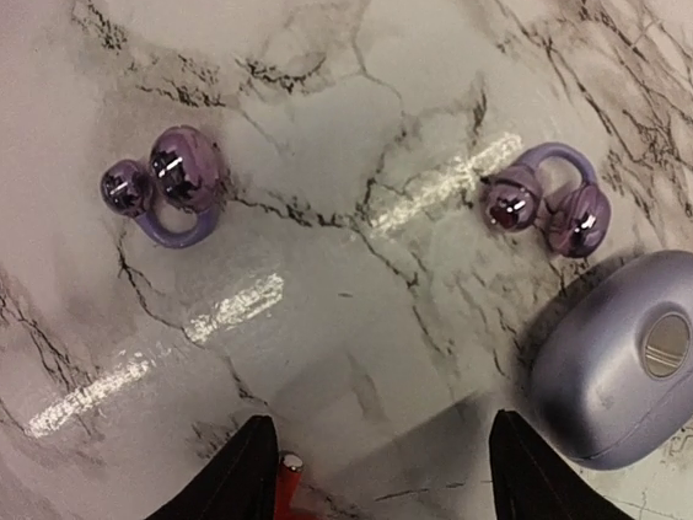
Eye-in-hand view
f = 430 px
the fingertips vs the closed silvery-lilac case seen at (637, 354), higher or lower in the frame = Lower
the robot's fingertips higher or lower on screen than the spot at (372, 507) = Higher
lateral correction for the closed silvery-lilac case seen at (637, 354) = Right
